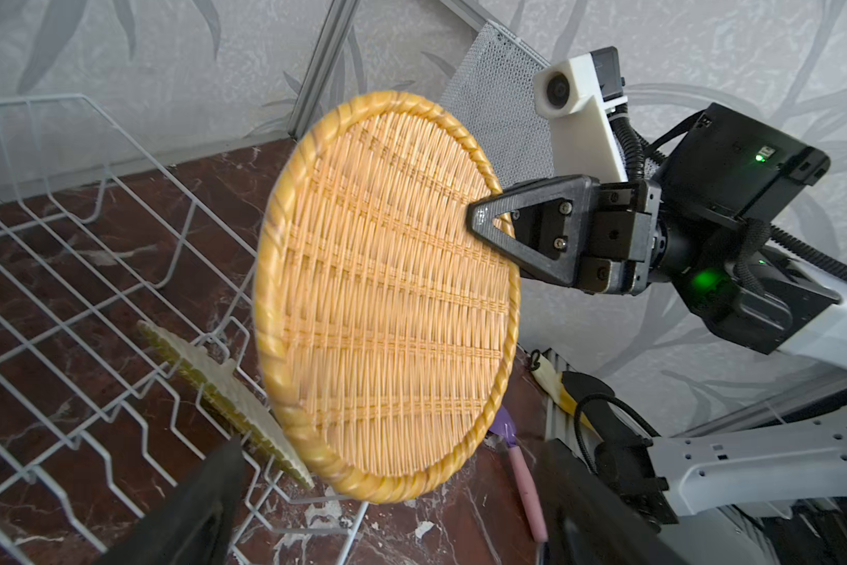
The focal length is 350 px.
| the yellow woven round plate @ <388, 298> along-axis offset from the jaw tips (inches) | 3.3 |
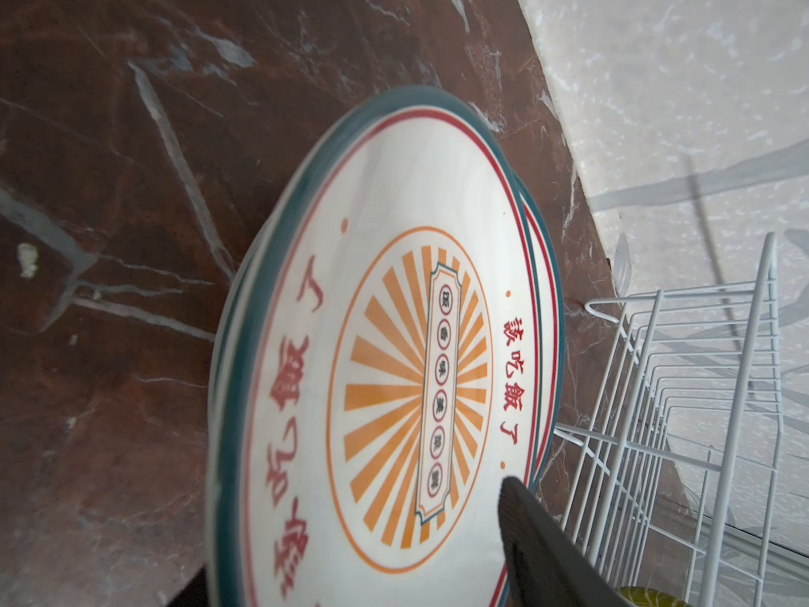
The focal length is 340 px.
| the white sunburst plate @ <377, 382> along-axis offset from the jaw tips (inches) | 1.8 |
